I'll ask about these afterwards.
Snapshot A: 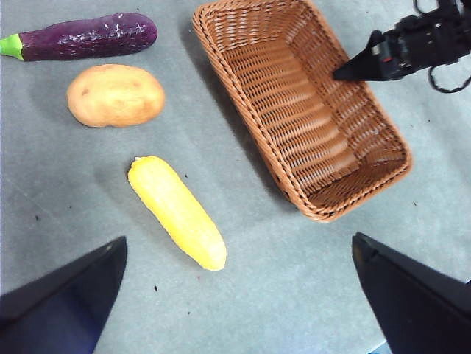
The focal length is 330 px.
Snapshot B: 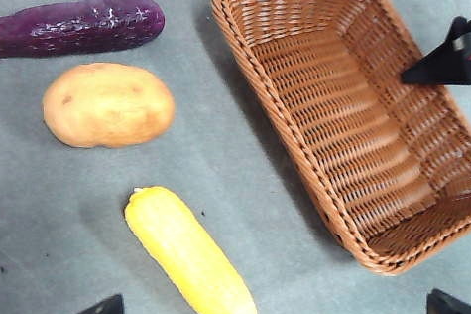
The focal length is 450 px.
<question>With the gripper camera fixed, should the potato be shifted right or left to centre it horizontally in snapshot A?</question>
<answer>right</answer>
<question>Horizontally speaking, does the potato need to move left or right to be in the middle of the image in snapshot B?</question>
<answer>right</answer>
